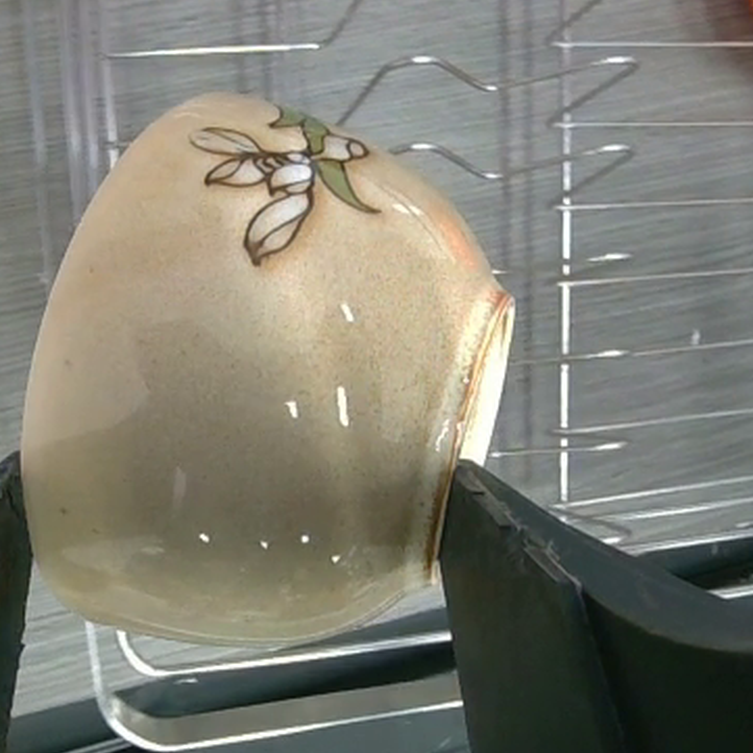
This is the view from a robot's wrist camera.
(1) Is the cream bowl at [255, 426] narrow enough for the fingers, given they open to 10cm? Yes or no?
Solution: Yes
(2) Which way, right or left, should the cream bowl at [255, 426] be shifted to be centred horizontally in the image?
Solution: Right
